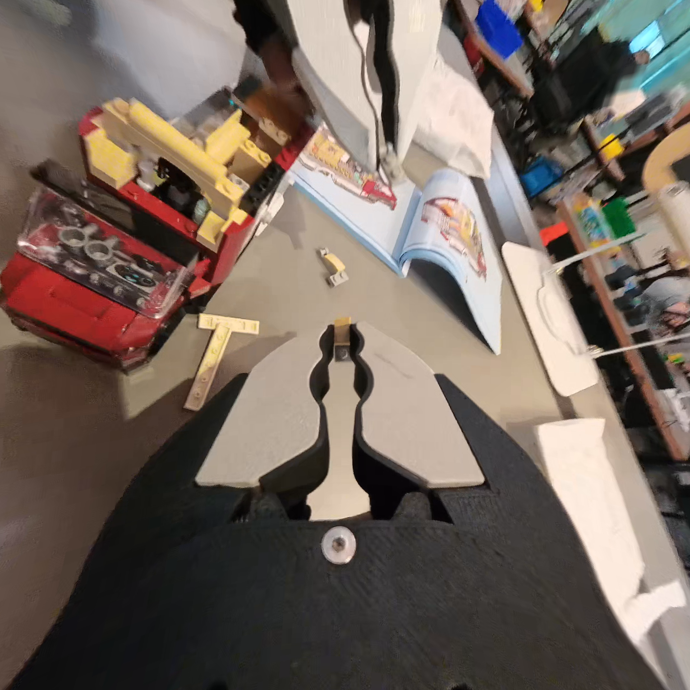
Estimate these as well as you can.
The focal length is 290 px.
What's the camera's distance to point [364, 482]? I need it in millimetres. Answer: 76 millimetres.
Which object lies further away from the lens, point [517, 62] or point [668, 522]? Answer: Point [668, 522].
Camera-wise, point [675, 542] or point [622, 451], which is closer? Answer: Point [622, 451].
Estimate the camera's range to point [103, 371]. I need it in millimetres. Answer: 131 millimetres.
How far away does point [420, 308] sit from the point where this was shot? I need it in millimetres. Answer: 271 millimetres.
I'd like to know the distance between point [517, 62] and point [420, 308]. I need it in millimetres. Answer: 2932 millimetres.
